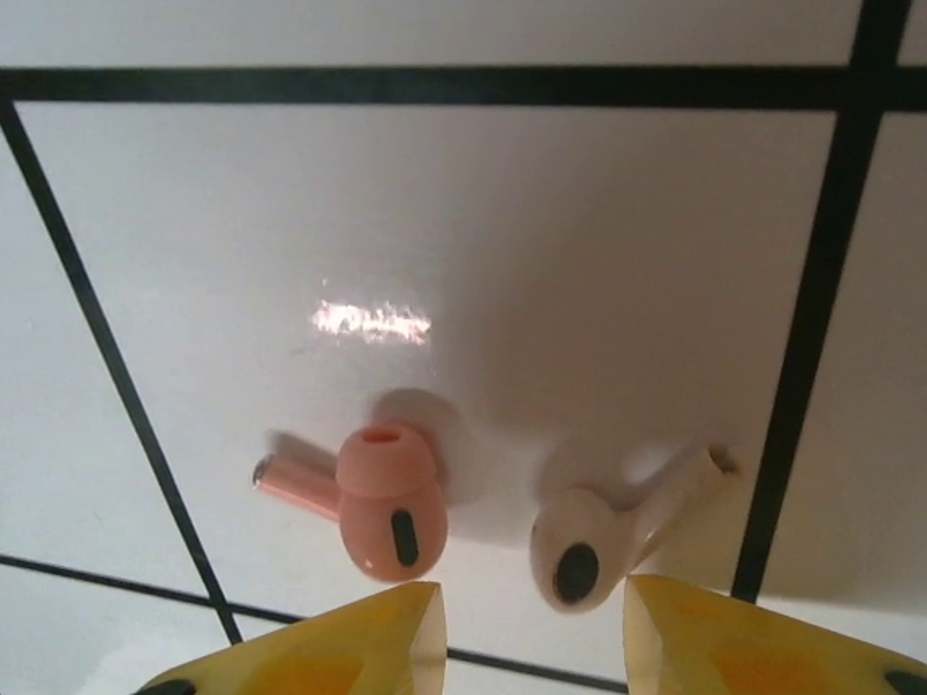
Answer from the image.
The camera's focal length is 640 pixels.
**Question:** Which would a vertical shutter slit moving right-to-left across the frame expose first, the tiny cream plastic earbud at (585, 546) or the pink earbud at (383, 494)?
**Answer:** the tiny cream plastic earbud

**Question:** If the tiny cream plastic earbud at (585, 546) were moved slightly rightward in the frame, would it get farther from the pink earbud at (383, 494) in the image?
**Answer:** yes

